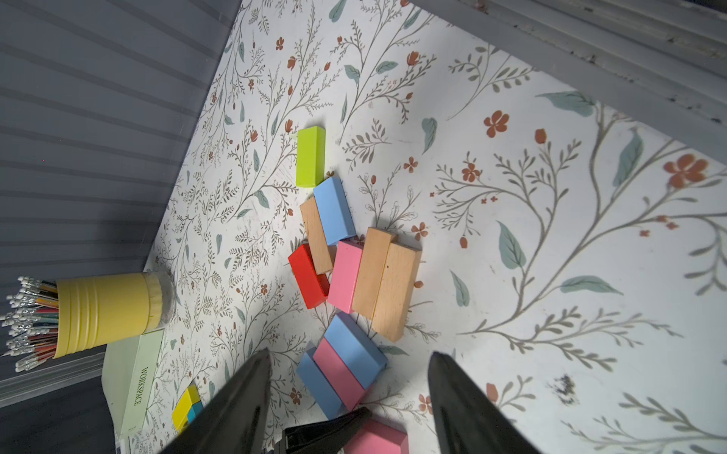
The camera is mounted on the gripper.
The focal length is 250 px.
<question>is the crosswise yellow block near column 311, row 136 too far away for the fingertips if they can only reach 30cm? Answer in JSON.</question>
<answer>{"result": false}</answer>
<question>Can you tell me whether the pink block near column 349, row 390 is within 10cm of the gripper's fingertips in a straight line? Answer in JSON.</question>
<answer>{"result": false}</answer>
